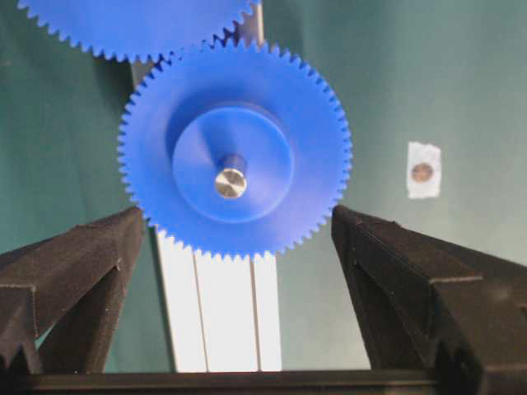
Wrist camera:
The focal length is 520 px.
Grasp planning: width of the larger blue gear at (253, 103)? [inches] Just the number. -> 3.6
